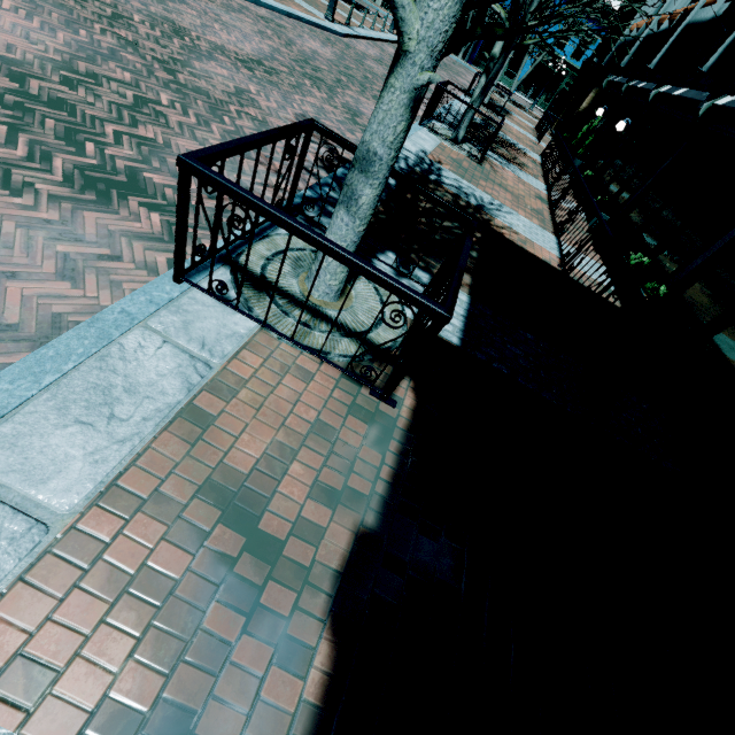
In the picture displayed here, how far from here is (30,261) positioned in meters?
2.79

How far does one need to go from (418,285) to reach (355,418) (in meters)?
2.36

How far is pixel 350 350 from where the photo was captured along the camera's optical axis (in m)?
3.37

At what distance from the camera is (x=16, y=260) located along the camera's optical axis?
108 inches

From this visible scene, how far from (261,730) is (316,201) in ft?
16.7

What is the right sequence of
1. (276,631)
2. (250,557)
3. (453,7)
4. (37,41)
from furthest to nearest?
(37,41) → (453,7) → (250,557) → (276,631)

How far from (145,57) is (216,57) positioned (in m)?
1.93

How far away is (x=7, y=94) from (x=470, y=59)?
43811 mm

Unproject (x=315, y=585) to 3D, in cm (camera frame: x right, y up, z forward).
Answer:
(-30, -124, 209)

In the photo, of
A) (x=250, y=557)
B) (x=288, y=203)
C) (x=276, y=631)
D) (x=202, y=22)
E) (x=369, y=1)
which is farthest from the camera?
(x=369, y=1)

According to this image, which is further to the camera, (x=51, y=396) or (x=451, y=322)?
(x=451, y=322)

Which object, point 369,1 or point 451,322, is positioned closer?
point 451,322

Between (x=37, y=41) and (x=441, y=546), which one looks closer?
(x=441, y=546)

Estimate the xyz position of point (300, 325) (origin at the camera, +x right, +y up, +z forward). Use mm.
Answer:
(-605, 378, 3311)

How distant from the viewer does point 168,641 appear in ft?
5.58

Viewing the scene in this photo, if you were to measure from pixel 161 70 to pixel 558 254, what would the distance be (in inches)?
319

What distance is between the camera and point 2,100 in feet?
12.6

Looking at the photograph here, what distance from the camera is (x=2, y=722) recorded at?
4.52ft

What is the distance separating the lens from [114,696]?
5.04ft

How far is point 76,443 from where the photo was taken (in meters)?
2.02

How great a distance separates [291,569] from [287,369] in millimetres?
1461

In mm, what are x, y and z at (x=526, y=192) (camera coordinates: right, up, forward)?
(4609, 5075, 10648)

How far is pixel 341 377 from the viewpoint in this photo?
3174mm
